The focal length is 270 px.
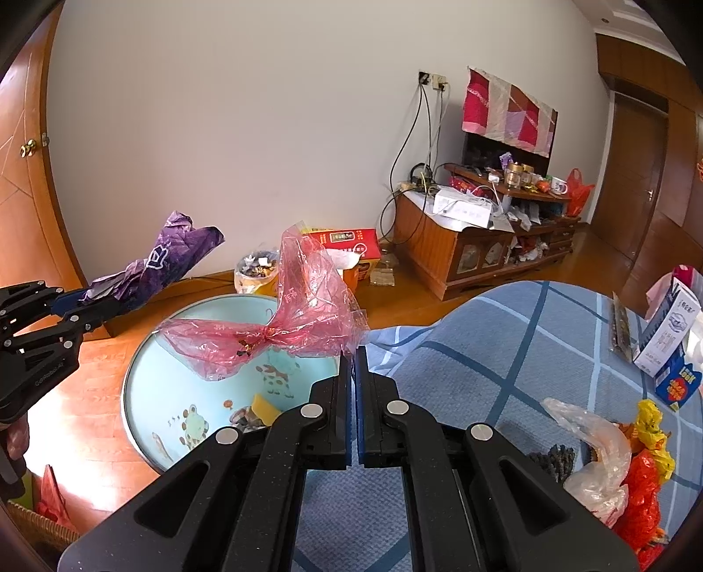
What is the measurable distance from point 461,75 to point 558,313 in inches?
58.83

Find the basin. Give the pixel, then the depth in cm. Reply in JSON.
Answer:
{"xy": [176, 396], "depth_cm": 26.9}

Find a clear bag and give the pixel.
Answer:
(612,457)

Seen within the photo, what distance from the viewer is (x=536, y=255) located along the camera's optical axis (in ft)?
4.689

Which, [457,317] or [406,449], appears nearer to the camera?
[406,449]

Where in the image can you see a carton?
(672,339)

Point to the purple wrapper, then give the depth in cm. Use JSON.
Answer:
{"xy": [162, 263], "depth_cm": 17.9}

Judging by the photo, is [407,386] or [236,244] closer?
[407,386]

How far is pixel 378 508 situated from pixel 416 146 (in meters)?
1.473

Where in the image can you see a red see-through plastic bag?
[286,320]

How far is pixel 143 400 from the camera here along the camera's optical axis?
0.651 feet

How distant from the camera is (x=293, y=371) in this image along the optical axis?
0.342 m

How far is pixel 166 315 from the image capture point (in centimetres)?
108.4

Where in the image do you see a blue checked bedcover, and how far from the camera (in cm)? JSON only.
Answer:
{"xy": [505, 361], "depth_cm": 22.1}

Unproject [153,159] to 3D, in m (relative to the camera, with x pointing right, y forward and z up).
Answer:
(-0.828, 0.838, 0.548)

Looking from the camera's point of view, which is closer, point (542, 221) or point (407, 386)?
point (407, 386)

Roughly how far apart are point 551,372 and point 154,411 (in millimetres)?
417

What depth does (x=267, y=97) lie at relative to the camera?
89.6 centimetres

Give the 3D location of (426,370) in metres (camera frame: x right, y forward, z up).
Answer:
(0.066, 0.215, -0.068)

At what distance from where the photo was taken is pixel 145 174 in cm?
85.3

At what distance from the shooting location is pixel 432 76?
1.031 metres

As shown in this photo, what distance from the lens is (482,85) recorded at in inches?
36.68

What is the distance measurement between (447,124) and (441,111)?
86 mm
